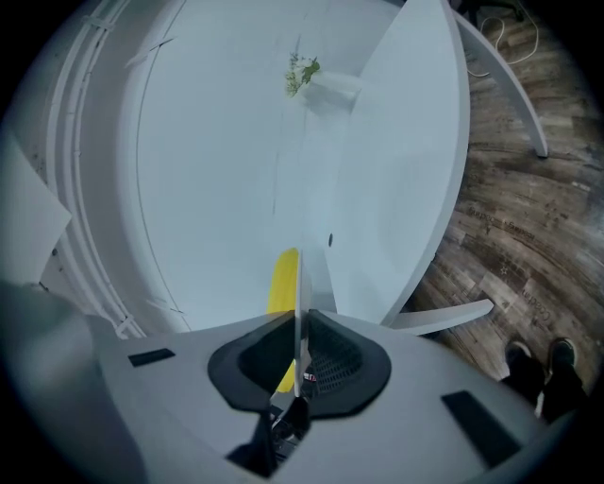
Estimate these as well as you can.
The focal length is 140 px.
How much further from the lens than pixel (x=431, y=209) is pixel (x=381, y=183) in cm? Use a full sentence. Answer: How much farther pixel (x=381, y=183) is than pixel (x=431, y=209) from the camera: 14.0 centimetres.
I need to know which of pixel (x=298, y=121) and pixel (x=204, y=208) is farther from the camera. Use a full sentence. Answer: Of pixel (x=298, y=121) and pixel (x=204, y=208), the more remote from the camera is pixel (x=204, y=208).
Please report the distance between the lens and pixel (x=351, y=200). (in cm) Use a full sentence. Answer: By my estimate, pixel (x=351, y=200) is 47.9 centimetres from the camera.
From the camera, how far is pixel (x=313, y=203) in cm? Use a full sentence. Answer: From the viewpoint of this photo, pixel (x=313, y=203) is 74.8 centimetres away.
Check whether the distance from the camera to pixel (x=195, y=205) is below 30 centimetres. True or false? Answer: false
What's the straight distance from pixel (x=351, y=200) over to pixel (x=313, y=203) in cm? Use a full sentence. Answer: A straight line from pixel (x=351, y=200) to pixel (x=313, y=203) would be 29.7 centimetres long.
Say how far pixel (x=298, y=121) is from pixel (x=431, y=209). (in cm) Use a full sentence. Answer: The distance of pixel (x=298, y=121) from pixel (x=431, y=209) is about 70.5 centimetres.
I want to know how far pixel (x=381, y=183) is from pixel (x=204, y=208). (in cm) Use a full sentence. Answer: The distance from pixel (x=381, y=183) to pixel (x=204, y=208) is 91.1 centimetres.
